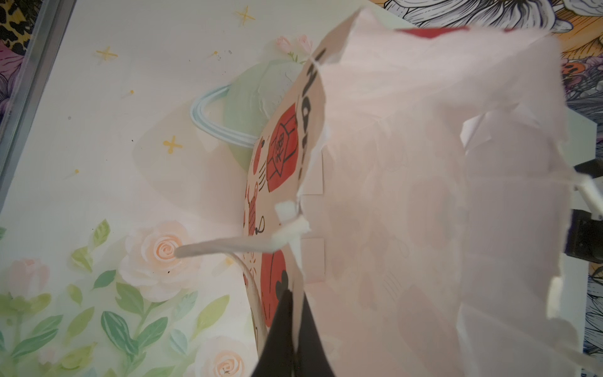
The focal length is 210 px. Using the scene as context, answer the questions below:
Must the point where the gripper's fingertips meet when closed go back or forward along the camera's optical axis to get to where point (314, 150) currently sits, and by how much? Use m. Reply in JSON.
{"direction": "back", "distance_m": 0.023}

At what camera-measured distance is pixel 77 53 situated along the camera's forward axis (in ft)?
0.88

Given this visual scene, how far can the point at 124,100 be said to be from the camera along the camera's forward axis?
279mm

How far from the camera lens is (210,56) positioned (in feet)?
1.02

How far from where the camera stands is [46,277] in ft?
0.82

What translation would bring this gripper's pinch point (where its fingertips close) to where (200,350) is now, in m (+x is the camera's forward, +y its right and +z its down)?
(0.193, -0.128, 0.165)

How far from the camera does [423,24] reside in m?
0.41

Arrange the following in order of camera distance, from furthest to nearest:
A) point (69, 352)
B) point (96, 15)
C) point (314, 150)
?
point (96, 15), point (69, 352), point (314, 150)

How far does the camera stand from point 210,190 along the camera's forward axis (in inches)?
11.83

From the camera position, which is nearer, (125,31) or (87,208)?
(87,208)

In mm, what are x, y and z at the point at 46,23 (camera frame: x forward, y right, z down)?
(271, -321, -192)

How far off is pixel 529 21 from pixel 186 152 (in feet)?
2.00

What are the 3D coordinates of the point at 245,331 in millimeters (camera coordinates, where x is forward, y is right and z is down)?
(304, -71, 200)

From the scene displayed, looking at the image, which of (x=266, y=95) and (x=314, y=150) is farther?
(x=266, y=95)

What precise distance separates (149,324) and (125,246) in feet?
0.33

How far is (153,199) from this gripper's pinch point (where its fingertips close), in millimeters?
267

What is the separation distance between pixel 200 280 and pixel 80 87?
0.917 feet

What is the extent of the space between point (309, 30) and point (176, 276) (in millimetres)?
406

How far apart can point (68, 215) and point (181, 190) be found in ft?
0.42

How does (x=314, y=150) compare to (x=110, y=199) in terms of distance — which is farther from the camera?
(x=110, y=199)

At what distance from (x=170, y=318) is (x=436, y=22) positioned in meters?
0.64

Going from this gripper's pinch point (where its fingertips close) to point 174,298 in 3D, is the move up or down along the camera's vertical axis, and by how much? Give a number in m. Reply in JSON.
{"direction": "down", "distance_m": 0.094}

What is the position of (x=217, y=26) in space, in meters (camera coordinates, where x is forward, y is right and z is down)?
(0.315, -0.115, -0.217)

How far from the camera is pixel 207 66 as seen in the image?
308 millimetres

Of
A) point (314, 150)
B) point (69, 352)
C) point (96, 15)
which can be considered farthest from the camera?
point (96, 15)

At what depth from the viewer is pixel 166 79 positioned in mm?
293

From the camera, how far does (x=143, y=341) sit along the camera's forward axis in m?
0.27
